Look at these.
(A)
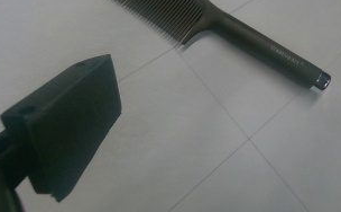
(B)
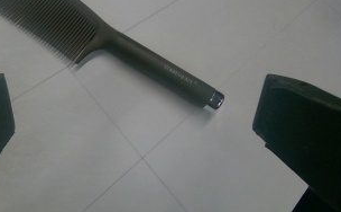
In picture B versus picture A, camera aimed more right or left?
Right
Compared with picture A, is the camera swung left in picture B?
No
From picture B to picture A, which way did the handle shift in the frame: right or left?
Right
